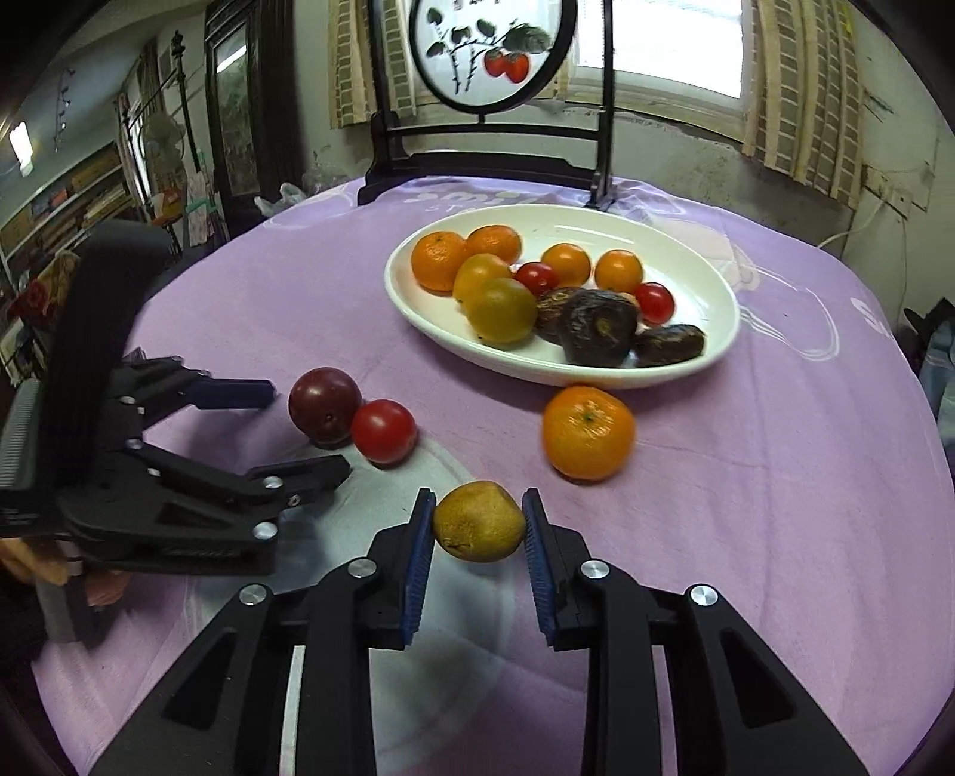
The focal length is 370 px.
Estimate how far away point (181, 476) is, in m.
0.095
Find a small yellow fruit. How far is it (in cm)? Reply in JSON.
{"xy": [479, 523], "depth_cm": 10.2}
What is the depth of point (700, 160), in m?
0.696
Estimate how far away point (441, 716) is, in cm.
9.8
